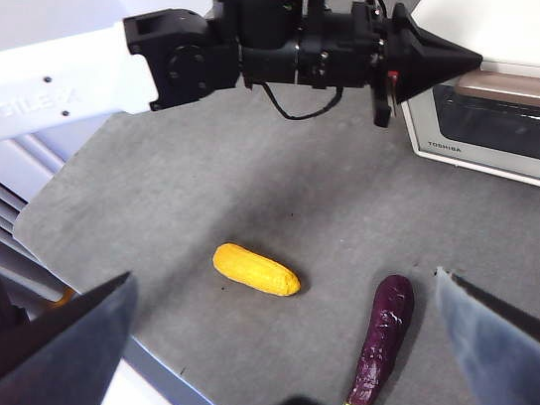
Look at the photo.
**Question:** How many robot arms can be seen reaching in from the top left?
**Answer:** One

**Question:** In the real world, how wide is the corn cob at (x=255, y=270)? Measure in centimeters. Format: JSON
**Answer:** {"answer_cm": 4.2}

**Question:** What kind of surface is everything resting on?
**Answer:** A plain grey tabletop

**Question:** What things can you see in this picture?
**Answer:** There is a yellow corn cob, a purple eggplant, a white Toshiba appliance, and a white robot arm with a black gripper.

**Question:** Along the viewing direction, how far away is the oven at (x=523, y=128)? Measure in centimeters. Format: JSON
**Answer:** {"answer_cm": 45.0}

